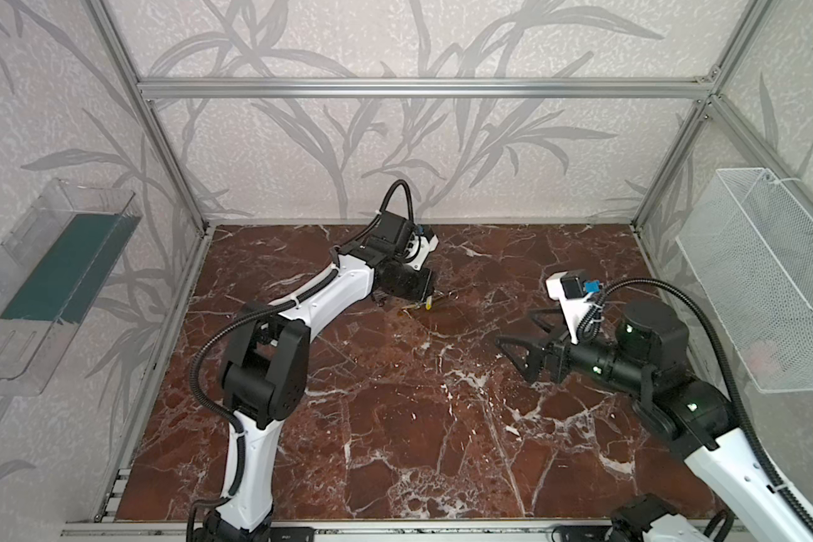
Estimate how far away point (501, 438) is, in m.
0.88
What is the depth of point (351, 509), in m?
0.80
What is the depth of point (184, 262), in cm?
122.6
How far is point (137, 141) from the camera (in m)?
1.01
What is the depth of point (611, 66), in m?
0.96
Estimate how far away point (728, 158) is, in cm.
97.0
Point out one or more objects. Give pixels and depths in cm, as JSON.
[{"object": "white wire mesh basket", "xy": [793, 325], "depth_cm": 78.4}]
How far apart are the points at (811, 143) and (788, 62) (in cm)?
16.1
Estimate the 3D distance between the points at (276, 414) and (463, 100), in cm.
77.8
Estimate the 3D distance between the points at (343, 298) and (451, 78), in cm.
57.6
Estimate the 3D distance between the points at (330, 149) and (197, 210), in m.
0.41
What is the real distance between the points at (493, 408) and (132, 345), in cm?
77.0
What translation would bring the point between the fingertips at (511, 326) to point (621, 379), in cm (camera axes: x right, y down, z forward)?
11.0, 5.0, -11.9
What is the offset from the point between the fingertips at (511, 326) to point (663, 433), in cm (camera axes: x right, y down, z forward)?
12.2, 9.2, -19.1
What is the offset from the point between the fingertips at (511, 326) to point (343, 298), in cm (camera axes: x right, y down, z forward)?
-25.0, -4.7, -4.4
